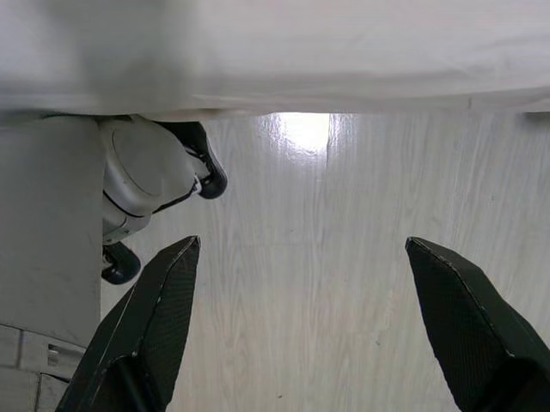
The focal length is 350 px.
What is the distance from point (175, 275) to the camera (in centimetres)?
8.9

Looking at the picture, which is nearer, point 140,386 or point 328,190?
point 140,386

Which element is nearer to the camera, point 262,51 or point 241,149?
point 262,51

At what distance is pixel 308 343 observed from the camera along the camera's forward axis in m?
0.723

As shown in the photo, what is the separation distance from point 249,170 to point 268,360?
0.408 m

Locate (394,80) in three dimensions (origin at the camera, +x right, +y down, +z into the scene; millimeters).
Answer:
(60, -61, 174)

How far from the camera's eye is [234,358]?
2.358 ft

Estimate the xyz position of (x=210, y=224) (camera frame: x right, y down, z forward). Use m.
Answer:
(-0.118, 0.042, 0.631)

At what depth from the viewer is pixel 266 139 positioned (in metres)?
0.592

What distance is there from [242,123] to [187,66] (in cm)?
42.4

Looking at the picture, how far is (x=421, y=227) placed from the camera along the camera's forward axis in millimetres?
634

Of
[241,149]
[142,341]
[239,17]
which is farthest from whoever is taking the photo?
[241,149]

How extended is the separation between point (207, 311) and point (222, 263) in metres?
0.107

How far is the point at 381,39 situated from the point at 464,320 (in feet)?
0.408

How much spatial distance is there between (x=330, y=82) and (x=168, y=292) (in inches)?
5.25

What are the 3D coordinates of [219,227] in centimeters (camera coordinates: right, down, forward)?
(-10.1, 4.7, 63.4)

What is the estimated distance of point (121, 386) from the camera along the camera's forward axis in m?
0.067

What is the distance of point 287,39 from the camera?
15.1cm

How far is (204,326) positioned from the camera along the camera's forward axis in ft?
2.257

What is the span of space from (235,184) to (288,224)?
11.8 centimetres

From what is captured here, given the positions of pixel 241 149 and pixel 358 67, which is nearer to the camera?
pixel 358 67

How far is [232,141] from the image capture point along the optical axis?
0.592m

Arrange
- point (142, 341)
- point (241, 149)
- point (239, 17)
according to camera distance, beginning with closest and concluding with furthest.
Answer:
1. point (142, 341)
2. point (239, 17)
3. point (241, 149)
